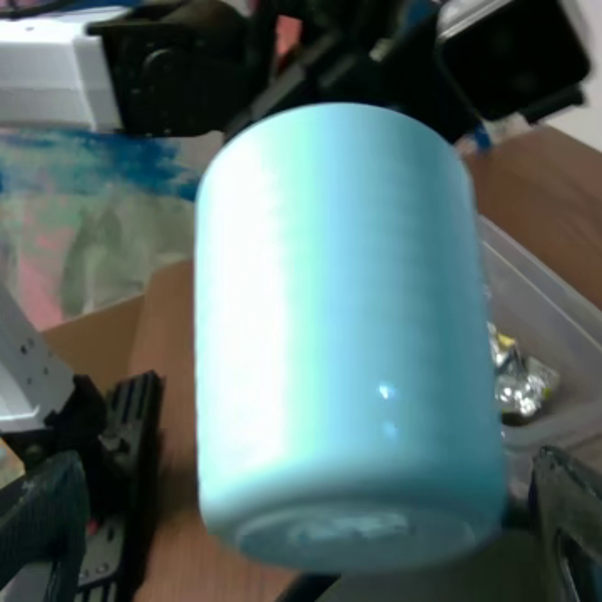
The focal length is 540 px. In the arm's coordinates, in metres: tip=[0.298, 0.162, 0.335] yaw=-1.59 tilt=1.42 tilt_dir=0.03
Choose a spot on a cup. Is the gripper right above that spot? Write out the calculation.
Cup: pixel (348, 301)
Going straight down, the gripper lands at: (308, 497)
Gap right in the picture ≈ 0.016 m
Gap up in the picture ≈ 0.022 m
Picture right, in the arm's axes = (cos(yaw), sin(yaw)) = (cos(-1.59), sin(-1.59)) = (-0.019, -1.000)
Picture up, in the arm's axes = (-sin(yaw), cos(yaw)) = (1.000, -0.019)
Move = gap right × picture right + gap up × picture up = 0.016 × (-0.019, -1.000) + 0.022 × (1.000, -0.019) = (0.022, -0.016) m
Goal = tip + move = (0.298, 0.162) + (0.022, -0.016) = (0.320, 0.146) m
Length of the move = √(0.022² + (-0.016)²) = 0.027 m
Lined up (within 0.02 m)? 0.027 ≥ 0.02, so no
